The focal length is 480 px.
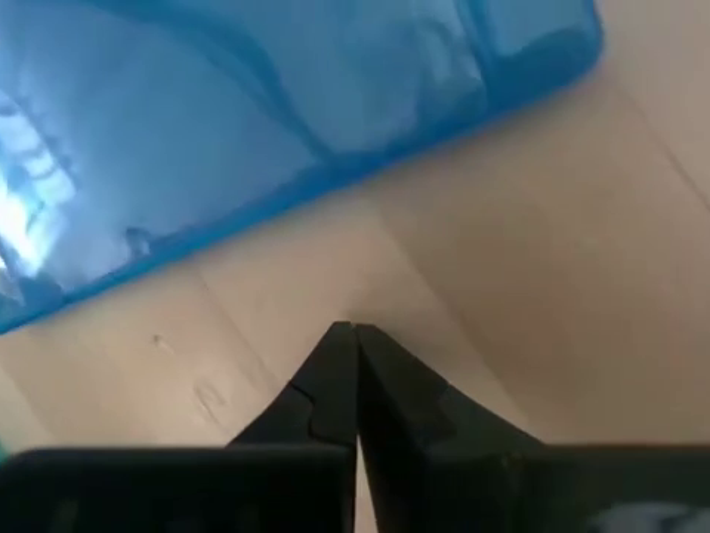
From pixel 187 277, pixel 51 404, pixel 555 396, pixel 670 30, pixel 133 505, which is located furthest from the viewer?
pixel 51 404

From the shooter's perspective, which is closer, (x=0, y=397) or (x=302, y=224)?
(x=302, y=224)

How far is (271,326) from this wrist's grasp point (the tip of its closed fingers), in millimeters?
23

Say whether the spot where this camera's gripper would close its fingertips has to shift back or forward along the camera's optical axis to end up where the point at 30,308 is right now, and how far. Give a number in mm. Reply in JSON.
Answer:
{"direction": "forward", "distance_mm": 30}

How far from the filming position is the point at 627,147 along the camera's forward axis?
85mm

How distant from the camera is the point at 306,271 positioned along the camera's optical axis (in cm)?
11.0

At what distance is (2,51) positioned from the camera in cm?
12.2

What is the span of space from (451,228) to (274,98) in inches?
1.86

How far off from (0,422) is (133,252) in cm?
10.4

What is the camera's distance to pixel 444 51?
0.091 meters

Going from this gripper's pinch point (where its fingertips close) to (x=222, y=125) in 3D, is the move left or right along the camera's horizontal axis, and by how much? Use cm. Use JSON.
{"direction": "left", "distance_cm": 3.1}

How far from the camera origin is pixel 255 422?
0.198 ft

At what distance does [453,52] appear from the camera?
3.56 inches

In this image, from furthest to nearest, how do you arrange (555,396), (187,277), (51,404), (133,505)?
(51,404)
(187,277)
(555,396)
(133,505)

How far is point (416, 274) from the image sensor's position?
102mm

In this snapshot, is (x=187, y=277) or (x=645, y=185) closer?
(x=645, y=185)

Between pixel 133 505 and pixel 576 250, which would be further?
pixel 576 250

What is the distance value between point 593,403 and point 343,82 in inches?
3.18

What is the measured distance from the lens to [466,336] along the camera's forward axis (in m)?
0.102

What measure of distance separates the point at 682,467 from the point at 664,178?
0.063m

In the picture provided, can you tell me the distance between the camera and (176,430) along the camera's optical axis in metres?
0.136

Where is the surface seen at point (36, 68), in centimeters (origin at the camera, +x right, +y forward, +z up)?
(-8.6, 12.1, 5.4)

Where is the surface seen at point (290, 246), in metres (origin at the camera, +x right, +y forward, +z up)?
(-0.015, 0.110, 0.005)

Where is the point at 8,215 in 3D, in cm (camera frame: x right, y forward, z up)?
(-10.4, 13.4, 1.5)

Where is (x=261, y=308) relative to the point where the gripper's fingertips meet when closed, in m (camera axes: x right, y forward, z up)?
(-0.024, 0.007, 0.007)

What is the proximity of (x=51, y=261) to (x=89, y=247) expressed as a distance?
0.016 m

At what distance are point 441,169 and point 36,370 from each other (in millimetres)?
147
